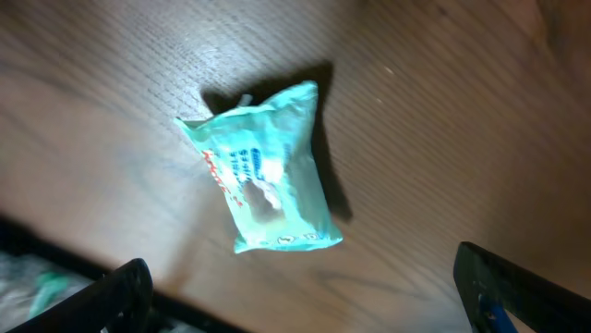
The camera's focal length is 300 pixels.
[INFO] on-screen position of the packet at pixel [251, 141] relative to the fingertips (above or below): above
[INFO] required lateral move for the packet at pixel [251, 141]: left
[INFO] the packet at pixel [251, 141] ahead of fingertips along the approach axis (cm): 7.5
